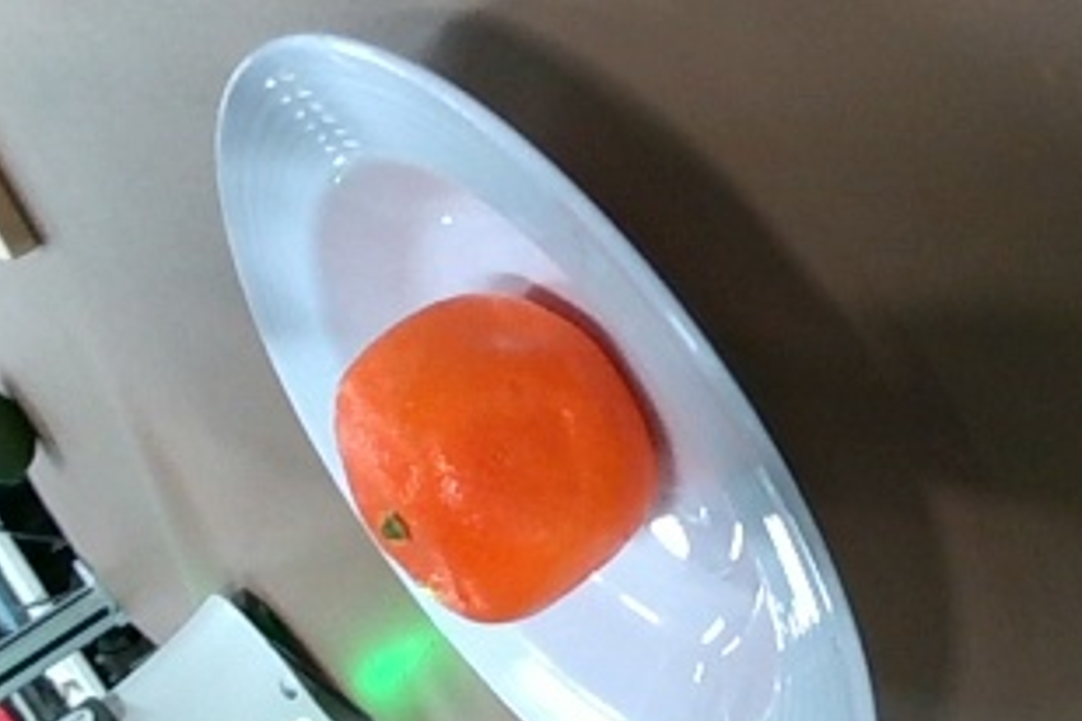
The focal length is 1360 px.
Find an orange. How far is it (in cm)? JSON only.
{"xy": [498, 460], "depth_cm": 27.6}
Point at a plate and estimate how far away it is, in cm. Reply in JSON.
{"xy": [695, 673], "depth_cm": 32.5}
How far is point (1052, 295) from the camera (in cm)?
20.8
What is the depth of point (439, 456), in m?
0.275
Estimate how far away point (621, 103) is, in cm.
26.3
